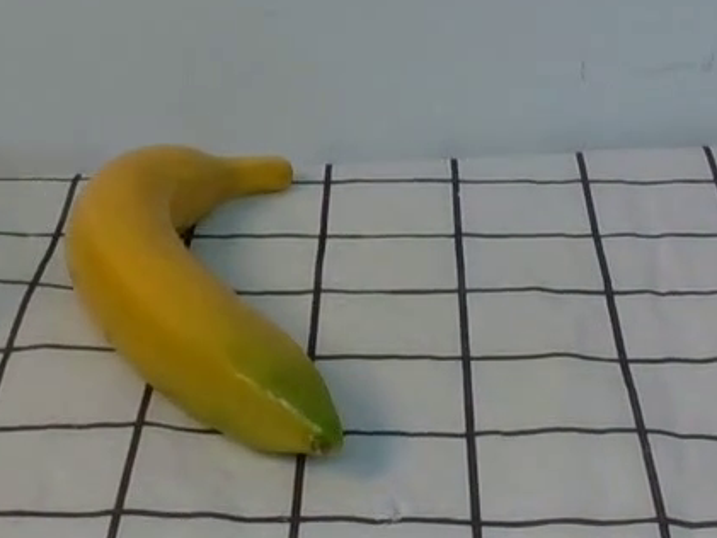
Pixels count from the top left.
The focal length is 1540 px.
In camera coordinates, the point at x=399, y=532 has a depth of 15 in.
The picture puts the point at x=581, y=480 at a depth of 16 in.
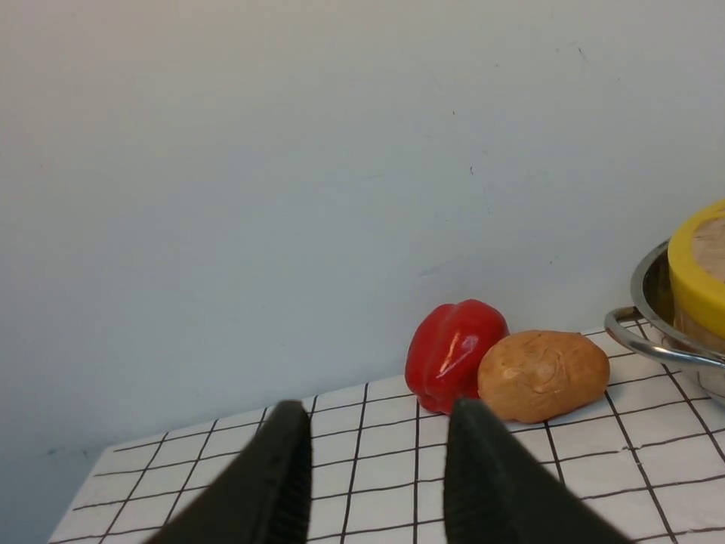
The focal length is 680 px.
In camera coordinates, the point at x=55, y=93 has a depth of 21 in.
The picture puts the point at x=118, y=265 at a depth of 23 in.
